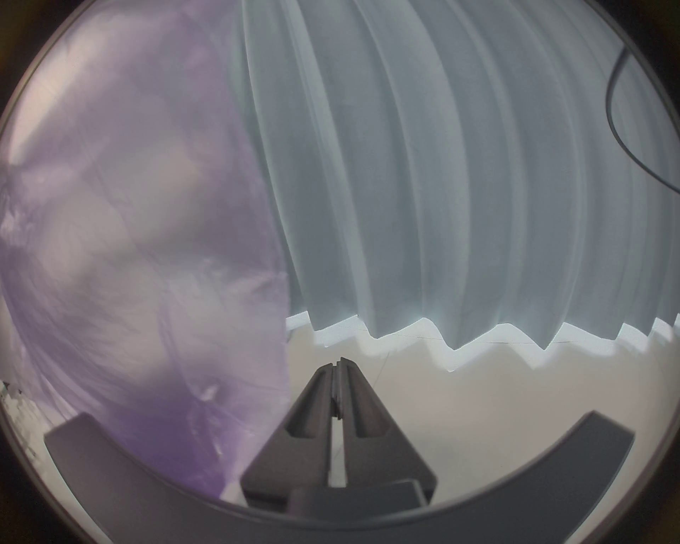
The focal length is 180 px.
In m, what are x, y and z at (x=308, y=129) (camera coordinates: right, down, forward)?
(-0.075, -0.347, 0.378)

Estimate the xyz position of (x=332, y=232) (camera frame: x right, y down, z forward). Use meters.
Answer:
(-0.018, -0.100, 0.454)

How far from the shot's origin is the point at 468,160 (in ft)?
0.788

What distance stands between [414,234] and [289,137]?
374mm

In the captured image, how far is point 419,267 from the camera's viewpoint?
403 millimetres

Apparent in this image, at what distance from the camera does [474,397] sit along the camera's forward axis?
0.235 m

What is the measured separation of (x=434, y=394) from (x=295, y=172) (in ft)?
1.806

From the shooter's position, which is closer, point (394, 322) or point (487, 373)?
point (487, 373)

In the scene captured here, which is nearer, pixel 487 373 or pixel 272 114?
pixel 487 373

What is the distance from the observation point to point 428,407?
0.817 ft

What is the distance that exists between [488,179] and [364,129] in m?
0.244

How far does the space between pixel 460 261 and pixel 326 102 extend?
0.404 meters

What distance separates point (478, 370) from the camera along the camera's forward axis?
11.03 inches

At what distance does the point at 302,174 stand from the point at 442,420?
56.8 cm

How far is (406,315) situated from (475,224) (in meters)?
0.256

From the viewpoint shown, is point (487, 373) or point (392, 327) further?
point (392, 327)

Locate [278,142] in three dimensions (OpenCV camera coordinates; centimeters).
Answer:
(-14.5, -31.0, 37.3)

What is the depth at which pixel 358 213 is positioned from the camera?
1.170 feet

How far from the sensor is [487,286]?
298mm

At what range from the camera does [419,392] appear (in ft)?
0.923

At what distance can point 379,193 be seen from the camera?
0.344m
